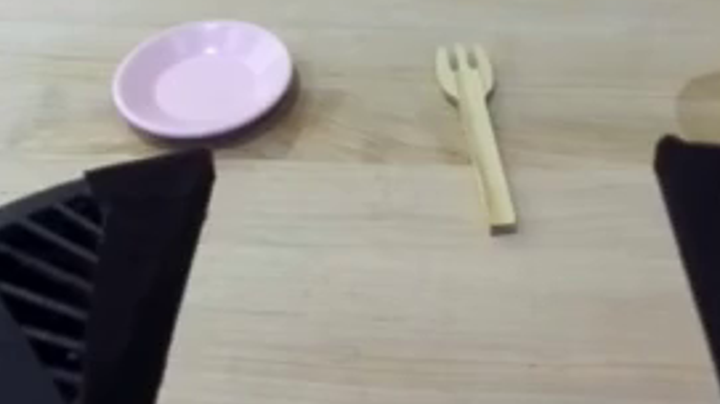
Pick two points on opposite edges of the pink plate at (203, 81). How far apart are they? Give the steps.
Physical span ≈ 7.8 cm
Edges: (112, 86), (289, 73)
Span in the image = sqrt((289 - 112)^2 + (86 - 73)^2) = 177 px
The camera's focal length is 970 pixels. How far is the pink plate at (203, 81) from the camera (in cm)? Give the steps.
Depth = focal length * physical span / span in the image = 970 * 7.8 / 177 = 42.7 cm
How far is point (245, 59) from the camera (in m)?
0.45
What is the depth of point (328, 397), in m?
0.32
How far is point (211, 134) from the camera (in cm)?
40.4
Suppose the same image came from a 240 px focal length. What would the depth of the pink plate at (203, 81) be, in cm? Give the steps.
Depth = focal length * physical span / span in the image = 240 * 7.8 / 177 = 10.6 cm
